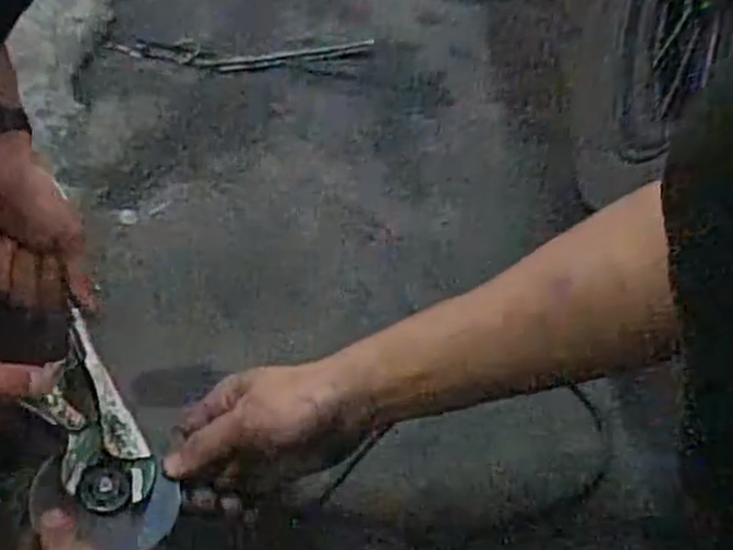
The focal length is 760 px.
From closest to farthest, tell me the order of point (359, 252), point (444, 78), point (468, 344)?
point (468, 344), point (359, 252), point (444, 78)

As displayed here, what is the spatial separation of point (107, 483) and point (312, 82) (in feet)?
1.72

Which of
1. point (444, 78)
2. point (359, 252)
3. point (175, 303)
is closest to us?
point (175, 303)

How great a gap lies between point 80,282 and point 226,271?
17.0 centimetres

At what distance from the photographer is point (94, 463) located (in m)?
0.42

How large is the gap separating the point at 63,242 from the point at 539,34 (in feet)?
1.96

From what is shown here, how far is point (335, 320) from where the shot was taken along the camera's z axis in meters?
0.65

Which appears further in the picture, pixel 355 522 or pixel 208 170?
pixel 208 170

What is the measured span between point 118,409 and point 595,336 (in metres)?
0.29

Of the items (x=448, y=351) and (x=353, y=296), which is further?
(x=353, y=296)

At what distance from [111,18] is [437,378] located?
61.8 cm

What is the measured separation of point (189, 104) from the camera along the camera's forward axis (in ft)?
2.55

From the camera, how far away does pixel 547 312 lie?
45.8 centimetres

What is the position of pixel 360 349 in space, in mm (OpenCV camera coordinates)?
(-4, 45, 452)

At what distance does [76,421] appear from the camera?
44.4 cm

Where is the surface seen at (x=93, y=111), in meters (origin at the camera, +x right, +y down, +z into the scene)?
(-0.274, -0.164, 0.741)

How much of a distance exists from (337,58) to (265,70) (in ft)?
0.27

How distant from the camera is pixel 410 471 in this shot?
53.2 centimetres

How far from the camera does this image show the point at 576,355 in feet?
1.52

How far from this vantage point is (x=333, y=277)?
26.45 inches

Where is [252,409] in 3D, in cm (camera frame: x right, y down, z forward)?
(-6.6, 7.8, 43.1)

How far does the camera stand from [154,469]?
1.433ft

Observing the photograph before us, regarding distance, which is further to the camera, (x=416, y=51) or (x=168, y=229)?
(x=416, y=51)
